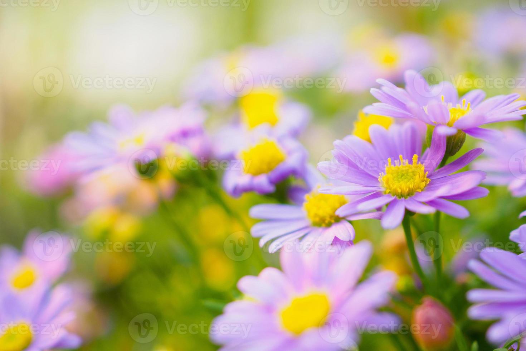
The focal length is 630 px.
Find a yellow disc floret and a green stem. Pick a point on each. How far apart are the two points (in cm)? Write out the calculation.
Yellow disc floret: at (404, 178), depth ≈ 10.3 cm
Green stem: at (412, 251), depth ≈ 10.1 cm
Difference in the image plane ≈ 1.2 cm
Depth difference = 10.3 - 10.1 = 0.2 cm
Distance = √(difference in the image plane² + depth difference²) = √(1.2² + 0.2²) = 1.2 cm
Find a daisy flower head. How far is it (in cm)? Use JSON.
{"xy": [399, 174], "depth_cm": 10.4}
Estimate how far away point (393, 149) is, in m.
0.11
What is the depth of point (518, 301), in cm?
8.7
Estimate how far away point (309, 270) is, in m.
0.10
